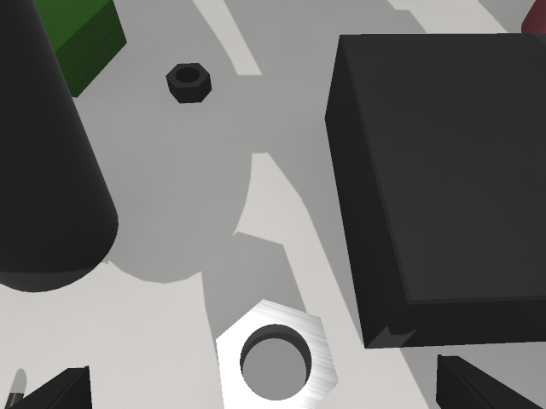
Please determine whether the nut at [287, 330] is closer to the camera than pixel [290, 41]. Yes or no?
Yes
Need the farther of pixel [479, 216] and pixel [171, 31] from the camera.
Pixel [171, 31]
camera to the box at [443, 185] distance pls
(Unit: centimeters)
Approx. 10.6 cm
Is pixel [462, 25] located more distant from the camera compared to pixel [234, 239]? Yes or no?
Yes
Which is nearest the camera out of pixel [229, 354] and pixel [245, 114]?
Pixel [229, 354]
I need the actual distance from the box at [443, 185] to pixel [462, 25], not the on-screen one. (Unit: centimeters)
Approx. 18.6 cm
